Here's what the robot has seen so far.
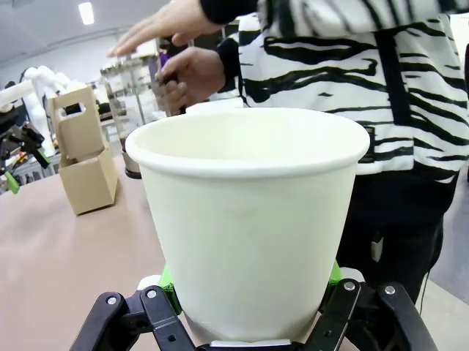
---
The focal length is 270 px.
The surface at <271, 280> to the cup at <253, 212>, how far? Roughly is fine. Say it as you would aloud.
twenty-six millimetres

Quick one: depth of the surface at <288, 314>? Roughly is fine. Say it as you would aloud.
eighty-eight millimetres

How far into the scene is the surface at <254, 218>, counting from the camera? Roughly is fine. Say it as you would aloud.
sixty-seven millimetres

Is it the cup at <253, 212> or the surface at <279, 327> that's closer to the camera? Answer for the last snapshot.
the cup at <253, 212>

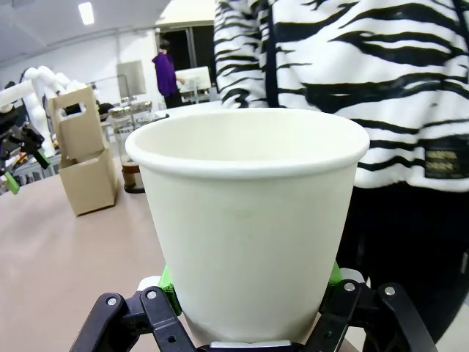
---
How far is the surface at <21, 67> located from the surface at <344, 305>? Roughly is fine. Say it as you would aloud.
six thousand nine hundred ninety-nine millimetres

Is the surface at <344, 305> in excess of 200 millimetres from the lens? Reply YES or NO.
NO

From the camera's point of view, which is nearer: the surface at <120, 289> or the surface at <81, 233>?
the surface at <120, 289>

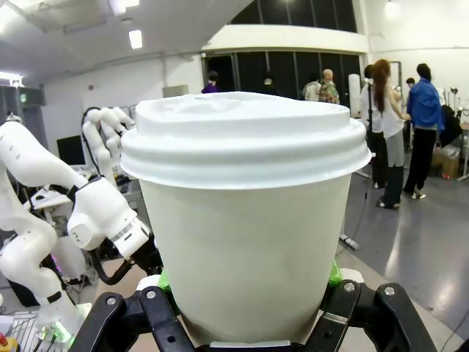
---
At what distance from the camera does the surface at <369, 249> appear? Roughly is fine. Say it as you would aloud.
two thousand one hundred fifty-nine millimetres

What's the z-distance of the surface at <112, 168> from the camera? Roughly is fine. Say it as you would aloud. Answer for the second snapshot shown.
five hundred thirty-four millimetres

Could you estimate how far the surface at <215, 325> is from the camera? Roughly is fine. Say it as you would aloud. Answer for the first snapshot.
ninety-two millimetres

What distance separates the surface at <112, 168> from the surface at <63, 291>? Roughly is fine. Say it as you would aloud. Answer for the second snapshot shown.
three hundred twenty-nine millimetres

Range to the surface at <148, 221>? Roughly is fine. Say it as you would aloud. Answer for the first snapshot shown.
three hundred ninety-five millimetres

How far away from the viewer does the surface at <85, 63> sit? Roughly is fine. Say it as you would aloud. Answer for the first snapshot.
four thousand nine hundred eighty-two millimetres

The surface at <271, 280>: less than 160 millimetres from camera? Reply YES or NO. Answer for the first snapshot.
YES

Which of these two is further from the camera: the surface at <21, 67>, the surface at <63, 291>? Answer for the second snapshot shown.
the surface at <21, 67>

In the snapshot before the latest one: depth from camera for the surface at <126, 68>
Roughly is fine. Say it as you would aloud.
five thousand three hundred forty-eight millimetres

